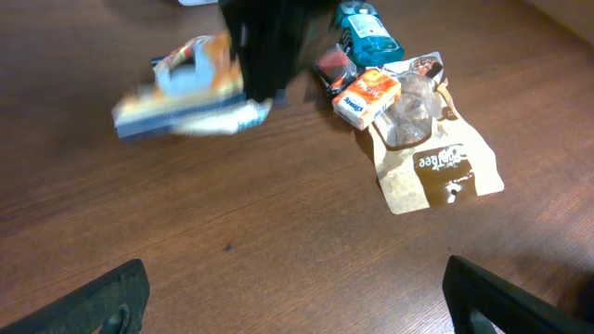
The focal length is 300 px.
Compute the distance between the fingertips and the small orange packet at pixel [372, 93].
12.7 in
